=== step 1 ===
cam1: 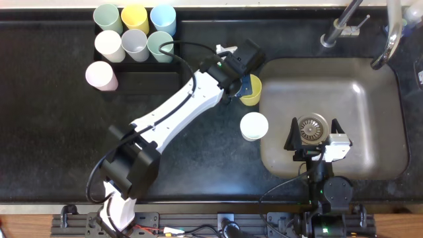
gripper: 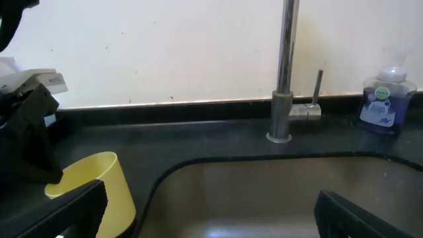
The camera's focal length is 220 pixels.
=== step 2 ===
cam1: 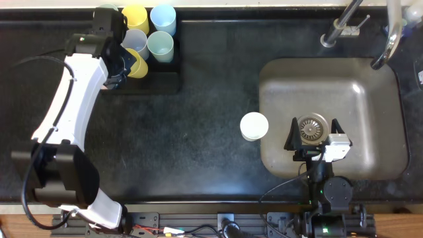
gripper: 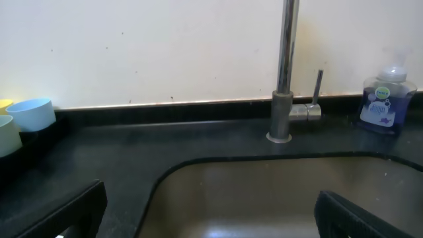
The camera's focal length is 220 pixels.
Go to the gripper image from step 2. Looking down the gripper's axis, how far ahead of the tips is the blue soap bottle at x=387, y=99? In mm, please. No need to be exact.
266
